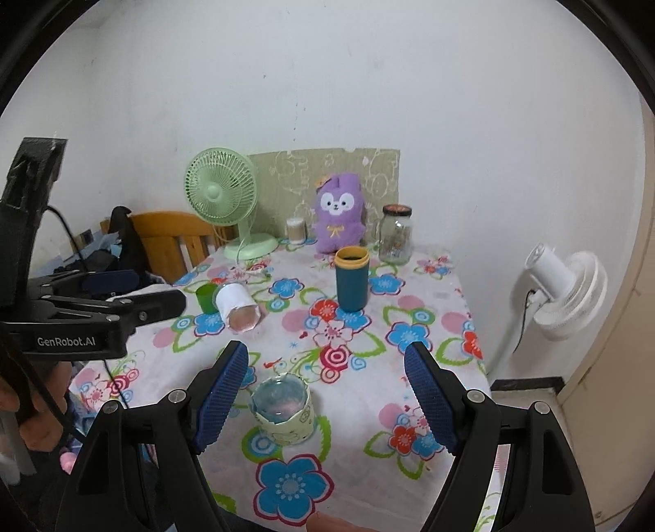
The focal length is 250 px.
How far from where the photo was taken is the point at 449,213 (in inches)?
25.54

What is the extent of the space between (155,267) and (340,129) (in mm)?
1014

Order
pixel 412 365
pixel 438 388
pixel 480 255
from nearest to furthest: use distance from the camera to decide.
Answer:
1. pixel 438 388
2. pixel 412 365
3. pixel 480 255

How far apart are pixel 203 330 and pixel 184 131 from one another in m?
0.741

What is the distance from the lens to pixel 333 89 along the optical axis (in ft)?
1.809

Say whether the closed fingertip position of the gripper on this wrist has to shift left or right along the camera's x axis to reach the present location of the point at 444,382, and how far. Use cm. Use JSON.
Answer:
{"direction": "right", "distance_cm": 4.2}

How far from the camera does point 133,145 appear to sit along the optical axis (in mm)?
753

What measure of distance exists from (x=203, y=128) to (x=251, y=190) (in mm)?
393

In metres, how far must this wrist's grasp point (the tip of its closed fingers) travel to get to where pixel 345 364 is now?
0.245

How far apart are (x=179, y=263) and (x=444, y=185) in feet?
3.445

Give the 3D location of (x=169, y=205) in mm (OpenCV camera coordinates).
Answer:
(-646, -305, 865)

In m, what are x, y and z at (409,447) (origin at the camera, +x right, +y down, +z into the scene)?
(0.097, 0.194, 0.231)

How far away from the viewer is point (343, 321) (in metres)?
0.442

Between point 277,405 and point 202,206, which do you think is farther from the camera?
point 202,206

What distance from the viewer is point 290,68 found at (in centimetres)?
53.4

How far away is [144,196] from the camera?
2.862 ft

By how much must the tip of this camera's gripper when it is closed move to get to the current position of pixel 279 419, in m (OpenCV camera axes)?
(-0.046, 0.100, 0.086)

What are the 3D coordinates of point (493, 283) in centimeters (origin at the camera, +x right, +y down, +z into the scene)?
(55.6, 1.4, 70.5)

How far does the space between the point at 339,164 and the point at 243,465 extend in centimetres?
71.1

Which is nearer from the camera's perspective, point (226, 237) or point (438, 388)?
point (438, 388)

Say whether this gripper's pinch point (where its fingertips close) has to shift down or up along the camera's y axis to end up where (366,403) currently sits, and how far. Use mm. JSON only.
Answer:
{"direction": "down", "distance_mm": 123}

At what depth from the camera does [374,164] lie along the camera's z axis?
64.0 centimetres

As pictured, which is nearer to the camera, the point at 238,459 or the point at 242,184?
the point at 238,459

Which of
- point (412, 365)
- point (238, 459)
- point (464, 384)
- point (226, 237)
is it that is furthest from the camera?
point (226, 237)

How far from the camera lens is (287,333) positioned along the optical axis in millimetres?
422

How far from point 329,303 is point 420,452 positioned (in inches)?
12.73

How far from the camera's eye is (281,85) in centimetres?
56.9
